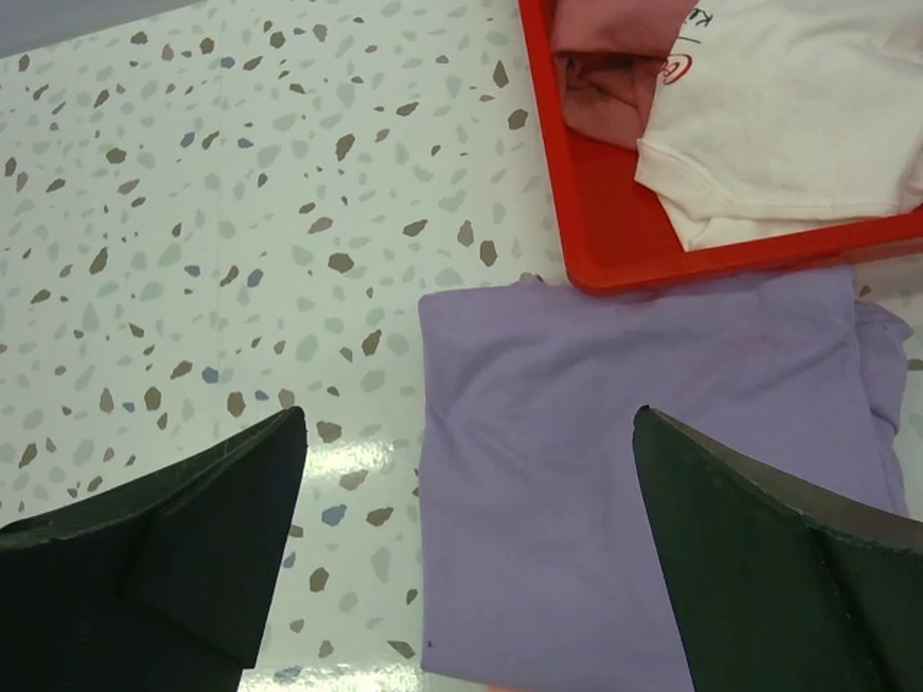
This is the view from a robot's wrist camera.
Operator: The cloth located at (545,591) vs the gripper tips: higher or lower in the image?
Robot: lower
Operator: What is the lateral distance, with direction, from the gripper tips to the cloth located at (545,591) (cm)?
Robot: right: 4.0
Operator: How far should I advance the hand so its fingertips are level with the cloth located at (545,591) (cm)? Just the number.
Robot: 1.4
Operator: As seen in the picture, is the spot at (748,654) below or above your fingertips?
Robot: below
